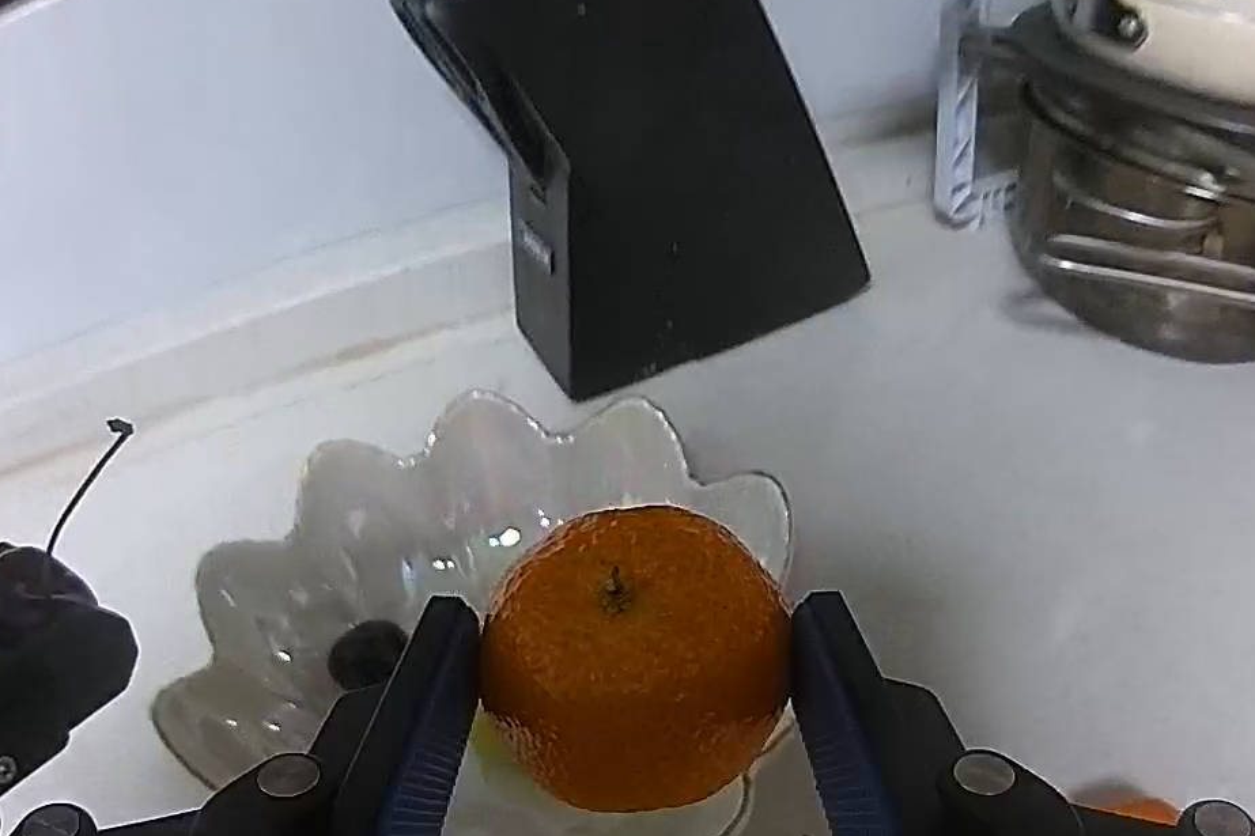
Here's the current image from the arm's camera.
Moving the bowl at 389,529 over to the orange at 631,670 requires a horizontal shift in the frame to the right.
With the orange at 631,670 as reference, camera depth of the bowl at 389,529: farther.
